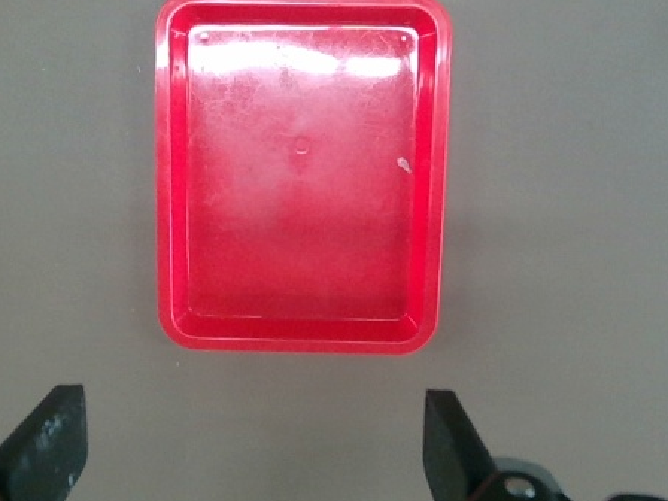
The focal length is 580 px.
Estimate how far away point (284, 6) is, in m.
0.517
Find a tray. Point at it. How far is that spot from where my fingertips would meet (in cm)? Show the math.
Where the fingertips would meet: at (260, 401), depth: about 16.4 cm
Tray: at (303, 99), depth: about 54.7 cm
Forward = object depth - fingertip depth = 54.7 - 16.4 = 38.3 cm
Right of the fingertips: about 1.5 cm
Down from the fingertips: about -14.7 cm
Total distance = sqrt(forward^2 + right^2 + down^2) = sqrt(38.3^2 + 1.5^2 + (-14.7)^2) = 41.1 cm
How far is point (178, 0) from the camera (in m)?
0.510
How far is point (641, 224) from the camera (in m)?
0.555
